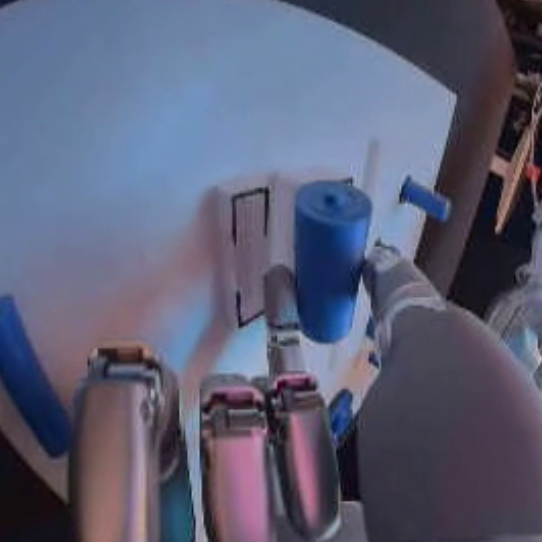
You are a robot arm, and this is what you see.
depth offset pixel [406, 204] relative to pixel [117, 316]	13.6 cm
depth offset pixel [382, 196] relative to pixel [329, 119]	5.7 cm
depth offset pixel [416, 164] relative to pixel [382, 102]	6.2 cm
3D dist pixel [329, 119] to pixel [382, 102]	5.5 cm
